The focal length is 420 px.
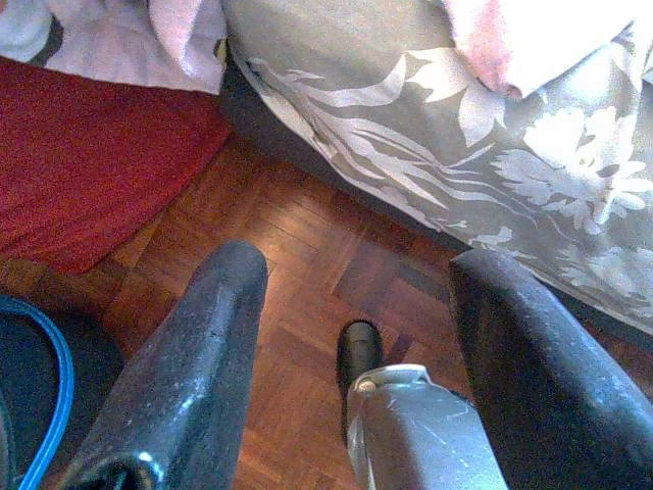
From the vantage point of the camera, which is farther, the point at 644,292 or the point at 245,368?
the point at 644,292

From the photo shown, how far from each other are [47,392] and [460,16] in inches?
19.26

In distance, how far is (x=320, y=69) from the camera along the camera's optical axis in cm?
28.3

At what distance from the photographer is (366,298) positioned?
2.119 feet

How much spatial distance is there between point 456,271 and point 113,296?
675mm

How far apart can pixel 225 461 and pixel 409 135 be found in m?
0.27

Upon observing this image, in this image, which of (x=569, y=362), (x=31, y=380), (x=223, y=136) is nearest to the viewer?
(x=569, y=362)

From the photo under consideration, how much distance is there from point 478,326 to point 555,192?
0.24 metres

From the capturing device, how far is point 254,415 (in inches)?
25.21

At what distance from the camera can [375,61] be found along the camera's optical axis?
25.6 centimetres

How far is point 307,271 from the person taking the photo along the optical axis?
0.65 meters

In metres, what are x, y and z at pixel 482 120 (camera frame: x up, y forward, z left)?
(0.079, 0.255, -0.098)

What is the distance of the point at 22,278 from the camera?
0.66 m

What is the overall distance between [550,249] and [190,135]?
1.519ft

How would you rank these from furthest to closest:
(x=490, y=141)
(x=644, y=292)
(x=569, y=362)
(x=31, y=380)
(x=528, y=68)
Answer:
(x=31, y=380) → (x=644, y=292) → (x=490, y=141) → (x=528, y=68) → (x=569, y=362)

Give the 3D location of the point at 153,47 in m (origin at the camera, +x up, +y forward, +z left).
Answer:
(0.151, 0.309, 0.131)

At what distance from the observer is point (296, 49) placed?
279mm

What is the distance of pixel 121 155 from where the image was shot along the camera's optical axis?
48.5 centimetres

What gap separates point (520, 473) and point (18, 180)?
48.7 cm

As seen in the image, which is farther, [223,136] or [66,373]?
[223,136]

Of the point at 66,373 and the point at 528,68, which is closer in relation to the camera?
the point at 528,68

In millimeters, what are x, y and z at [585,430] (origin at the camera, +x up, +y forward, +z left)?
(-25, 56, -36)

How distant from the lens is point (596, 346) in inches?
2.45
